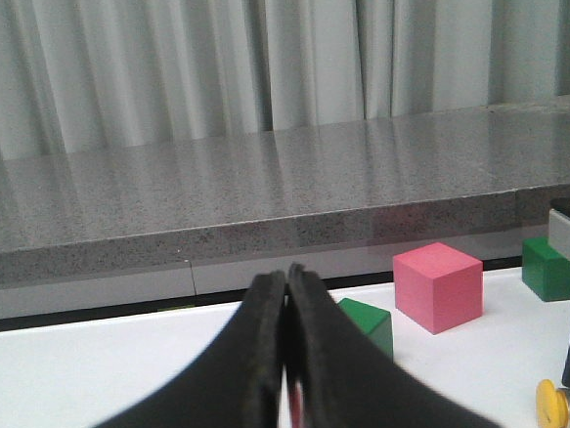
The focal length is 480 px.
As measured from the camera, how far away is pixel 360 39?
3.605ft

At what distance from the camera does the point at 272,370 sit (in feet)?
0.26

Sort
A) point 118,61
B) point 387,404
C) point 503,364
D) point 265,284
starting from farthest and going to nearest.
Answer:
point 118,61, point 503,364, point 265,284, point 387,404

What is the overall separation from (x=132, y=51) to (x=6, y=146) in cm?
36.9

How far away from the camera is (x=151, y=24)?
109.4cm

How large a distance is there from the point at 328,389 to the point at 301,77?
3.706ft

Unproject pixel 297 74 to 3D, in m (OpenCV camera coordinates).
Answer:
(0.030, -0.333, 1.135)

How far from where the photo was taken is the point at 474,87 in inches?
44.90

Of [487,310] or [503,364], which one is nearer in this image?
[503,364]

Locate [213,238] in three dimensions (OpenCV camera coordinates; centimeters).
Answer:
(-8.1, 2.8, 54.5)

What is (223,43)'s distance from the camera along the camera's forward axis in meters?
1.10

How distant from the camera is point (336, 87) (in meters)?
1.12

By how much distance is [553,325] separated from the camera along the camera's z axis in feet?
1.49

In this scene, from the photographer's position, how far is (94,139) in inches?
45.74

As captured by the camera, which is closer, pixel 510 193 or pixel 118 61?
pixel 510 193

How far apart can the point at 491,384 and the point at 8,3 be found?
1.19m

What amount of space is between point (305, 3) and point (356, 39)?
0.14 metres

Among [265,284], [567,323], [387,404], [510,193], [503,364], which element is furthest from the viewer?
[510,193]

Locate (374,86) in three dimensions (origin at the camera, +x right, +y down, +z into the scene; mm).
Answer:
(212, -301, 1120)

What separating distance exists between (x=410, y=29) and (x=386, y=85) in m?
0.13

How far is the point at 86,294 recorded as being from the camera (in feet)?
1.86

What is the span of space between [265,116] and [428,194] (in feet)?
2.21

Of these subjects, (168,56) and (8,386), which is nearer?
(8,386)
